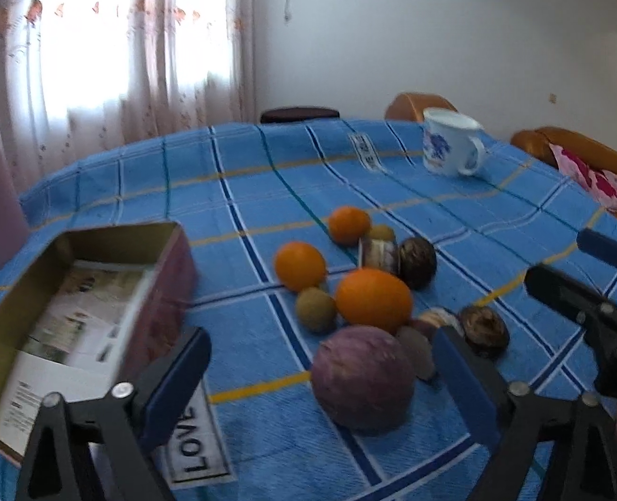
pixel (220, 325) vs pixel (479, 226) nearer = pixel (220, 325)
pixel (263, 259) observed depth = 23.8 centimeters
sensor-to-pixel (387, 12) distance = 171.2 centimeters
pixel (413, 399) depth = 13.3 centimeters
